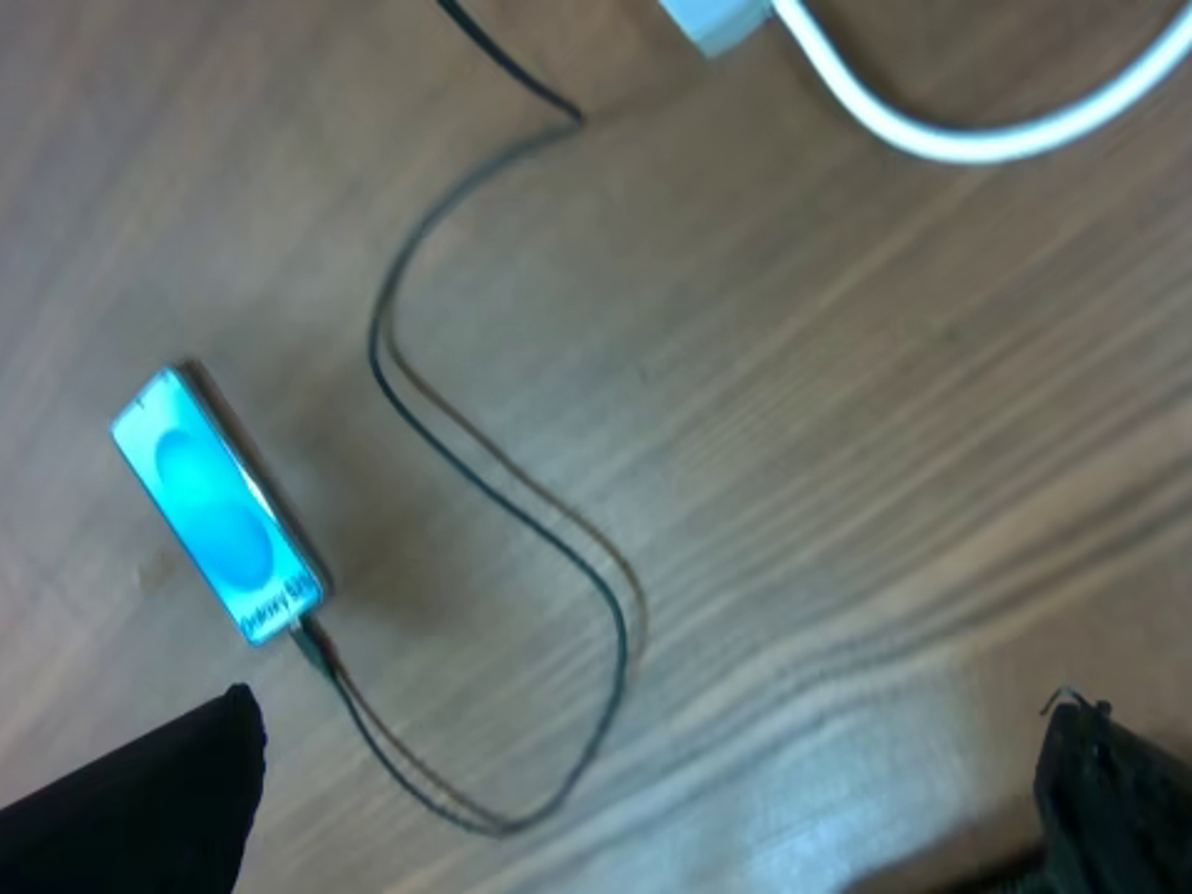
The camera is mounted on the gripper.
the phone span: 0.144 m
